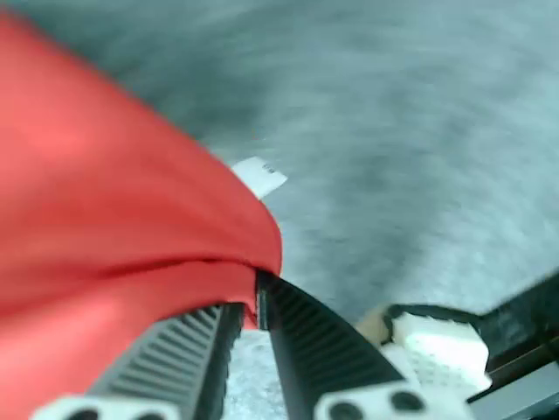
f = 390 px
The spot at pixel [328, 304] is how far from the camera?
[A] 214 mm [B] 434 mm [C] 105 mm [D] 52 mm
A
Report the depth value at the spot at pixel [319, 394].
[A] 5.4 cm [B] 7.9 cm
B
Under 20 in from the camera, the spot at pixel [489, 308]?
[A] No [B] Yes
B
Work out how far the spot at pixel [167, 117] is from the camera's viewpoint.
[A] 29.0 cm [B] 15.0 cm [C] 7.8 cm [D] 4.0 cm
B
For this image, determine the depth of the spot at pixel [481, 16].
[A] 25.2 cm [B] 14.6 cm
B
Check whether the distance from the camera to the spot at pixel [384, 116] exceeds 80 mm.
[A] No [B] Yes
B
